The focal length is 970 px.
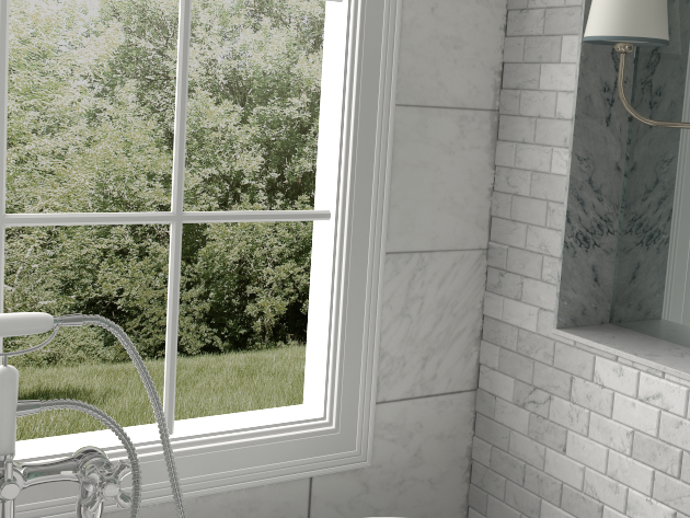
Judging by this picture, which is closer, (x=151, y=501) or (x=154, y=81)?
(x=151, y=501)

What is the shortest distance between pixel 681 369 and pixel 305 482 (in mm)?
932

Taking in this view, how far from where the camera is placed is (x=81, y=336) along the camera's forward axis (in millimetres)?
7339

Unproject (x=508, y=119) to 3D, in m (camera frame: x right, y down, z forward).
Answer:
(0.42, -0.36, 2.49)

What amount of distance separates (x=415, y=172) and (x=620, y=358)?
660 mm

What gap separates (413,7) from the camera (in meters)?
2.33

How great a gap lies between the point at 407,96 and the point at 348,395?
2.47 ft

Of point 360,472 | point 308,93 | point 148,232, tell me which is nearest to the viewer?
point 360,472

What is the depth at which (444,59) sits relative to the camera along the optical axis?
2401 mm

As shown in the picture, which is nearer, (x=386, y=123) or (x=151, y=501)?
(x=151, y=501)

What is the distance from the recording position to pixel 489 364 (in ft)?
8.52

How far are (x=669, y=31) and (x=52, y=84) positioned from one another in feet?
18.0

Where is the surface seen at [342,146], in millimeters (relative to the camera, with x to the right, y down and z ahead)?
(-7, -269, 2300)

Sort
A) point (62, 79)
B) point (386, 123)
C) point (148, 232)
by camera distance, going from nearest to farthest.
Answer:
point (386, 123)
point (62, 79)
point (148, 232)

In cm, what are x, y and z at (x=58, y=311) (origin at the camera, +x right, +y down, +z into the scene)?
(-212, 39, 721)

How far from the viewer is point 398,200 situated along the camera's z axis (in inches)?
94.6

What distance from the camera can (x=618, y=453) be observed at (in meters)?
2.22

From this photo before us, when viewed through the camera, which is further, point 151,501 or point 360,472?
point 360,472

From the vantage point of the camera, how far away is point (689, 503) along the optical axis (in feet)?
6.75

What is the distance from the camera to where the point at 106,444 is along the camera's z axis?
7.05 ft

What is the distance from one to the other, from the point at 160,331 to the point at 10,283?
1233 millimetres

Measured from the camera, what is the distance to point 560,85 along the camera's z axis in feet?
7.62

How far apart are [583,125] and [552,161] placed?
12 centimetres
